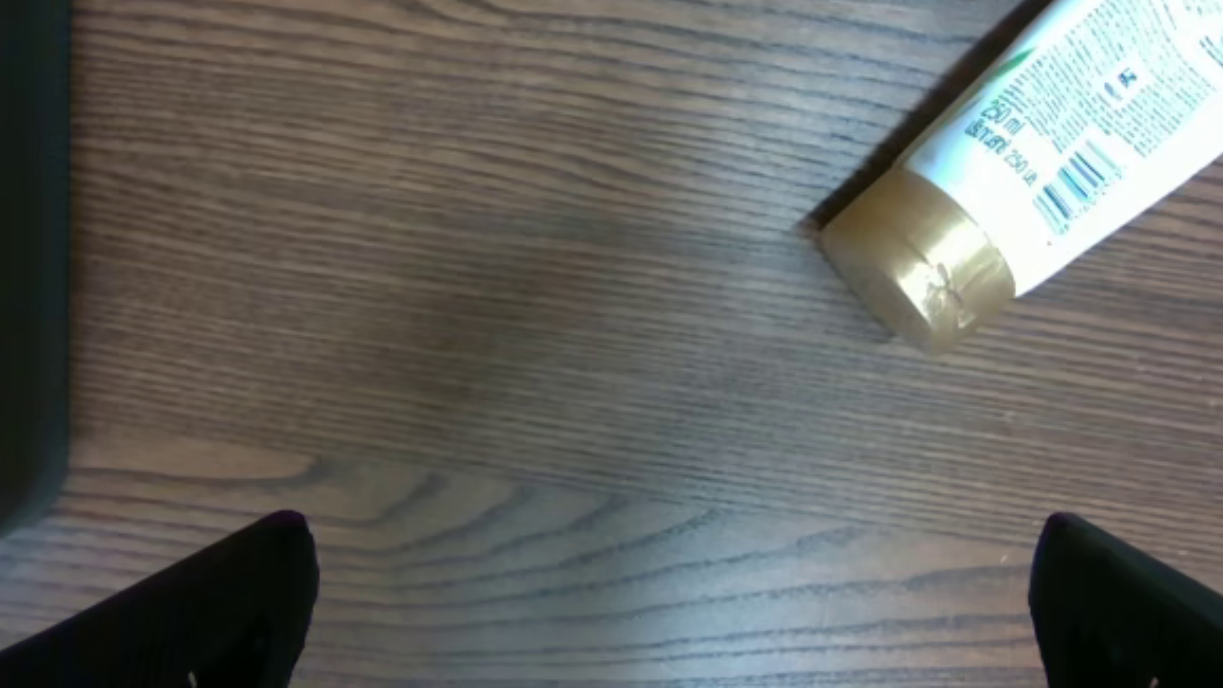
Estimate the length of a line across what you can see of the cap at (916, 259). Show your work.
Actual size ≈ 4.5 cm
Opposite edges: (863, 196), (974, 326)
Apparent size = sqrt((974 - 863)^2 + (326 - 196)^2) = 171 px
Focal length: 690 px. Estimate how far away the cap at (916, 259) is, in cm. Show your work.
Distance = focal length * actual size / apparent size = 690 * 4.5 / 171 = 18.2 cm
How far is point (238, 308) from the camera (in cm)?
22.5
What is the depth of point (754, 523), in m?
0.232
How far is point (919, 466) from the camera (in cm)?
22.7
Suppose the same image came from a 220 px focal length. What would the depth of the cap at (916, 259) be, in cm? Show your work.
Distance = focal length * actual size / apparent size = 220 * 4.5 / 171 = 5.8 cm
